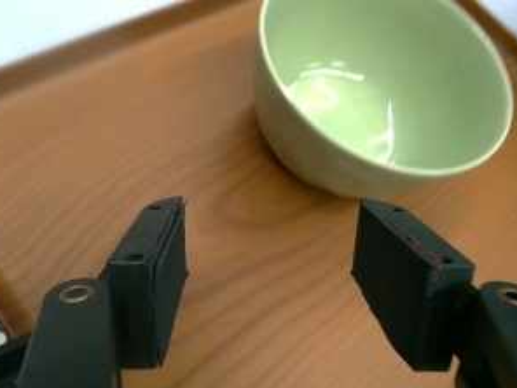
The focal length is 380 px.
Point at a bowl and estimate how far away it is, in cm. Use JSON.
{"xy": [383, 91], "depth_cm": 22.5}
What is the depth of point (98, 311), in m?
0.063
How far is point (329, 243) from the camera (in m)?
0.195
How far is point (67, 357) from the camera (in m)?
0.054
